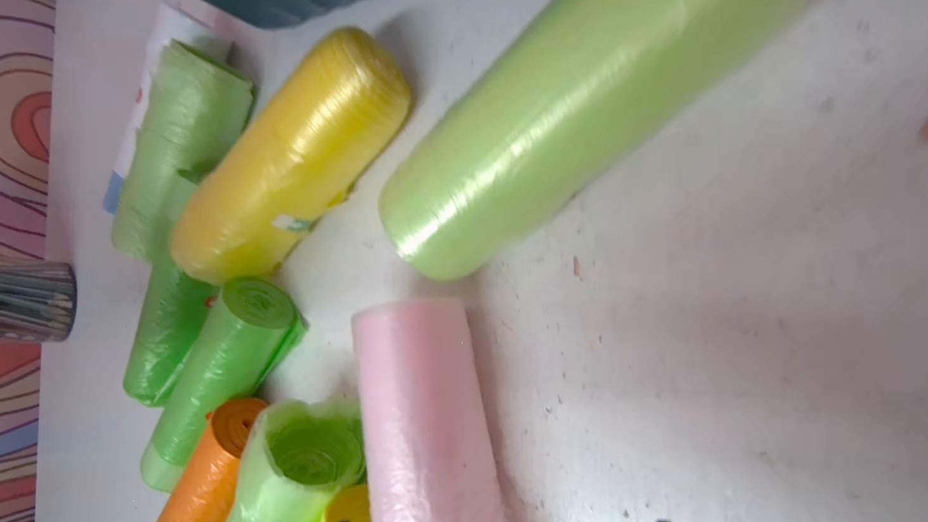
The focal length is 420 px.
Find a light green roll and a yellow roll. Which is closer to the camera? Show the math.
Light green roll: pixel (253, 329), depth ≈ 23.6 cm
Yellow roll: pixel (334, 117), depth ≈ 19.9 cm
Depths: 19.9 < 23.6
Closer to the camera: yellow roll
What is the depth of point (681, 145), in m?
0.154
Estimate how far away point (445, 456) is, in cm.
16.5
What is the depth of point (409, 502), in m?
0.161
